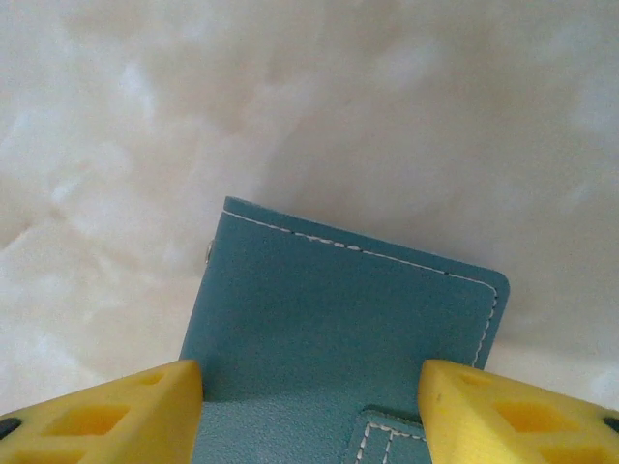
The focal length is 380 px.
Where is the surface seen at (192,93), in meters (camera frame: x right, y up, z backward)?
(-0.035, 0.042, -0.112)

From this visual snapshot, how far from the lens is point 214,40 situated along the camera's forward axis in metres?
0.11

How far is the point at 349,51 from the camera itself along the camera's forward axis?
0.332ft

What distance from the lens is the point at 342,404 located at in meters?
0.09

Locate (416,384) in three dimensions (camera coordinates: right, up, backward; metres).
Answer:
(0.026, -0.036, -0.092)

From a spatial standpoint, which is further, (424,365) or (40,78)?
(40,78)

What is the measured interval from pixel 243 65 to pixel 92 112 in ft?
0.17

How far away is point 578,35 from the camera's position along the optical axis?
90 millimetres

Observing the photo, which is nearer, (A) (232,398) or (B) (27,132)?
(A) (232,398)

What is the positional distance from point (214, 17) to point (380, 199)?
7.0 cm

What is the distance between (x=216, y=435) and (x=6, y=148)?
118mm

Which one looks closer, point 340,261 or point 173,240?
point 340,261

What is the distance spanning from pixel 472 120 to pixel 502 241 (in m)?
0.03

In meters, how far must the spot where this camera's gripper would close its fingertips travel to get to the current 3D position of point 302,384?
0.003

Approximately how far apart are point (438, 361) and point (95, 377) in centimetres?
11.9

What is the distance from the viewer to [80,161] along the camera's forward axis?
0.405 feet

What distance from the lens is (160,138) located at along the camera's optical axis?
4.58 inches

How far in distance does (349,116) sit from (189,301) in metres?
0.07

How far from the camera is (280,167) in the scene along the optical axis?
0.11 m

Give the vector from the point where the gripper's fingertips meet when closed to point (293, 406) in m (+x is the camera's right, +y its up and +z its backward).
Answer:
(-0.005, -0.007, -0.001)

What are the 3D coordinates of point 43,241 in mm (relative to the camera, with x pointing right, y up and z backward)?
(-93, -2, -131)

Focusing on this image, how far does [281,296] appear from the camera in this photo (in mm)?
92

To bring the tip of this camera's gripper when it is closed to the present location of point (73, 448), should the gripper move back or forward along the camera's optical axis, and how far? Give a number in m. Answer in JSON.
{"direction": "back", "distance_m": 0.036}

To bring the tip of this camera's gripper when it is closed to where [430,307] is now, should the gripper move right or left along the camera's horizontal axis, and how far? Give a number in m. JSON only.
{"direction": "right", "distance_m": 0.028}

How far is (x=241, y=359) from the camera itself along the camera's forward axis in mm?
93
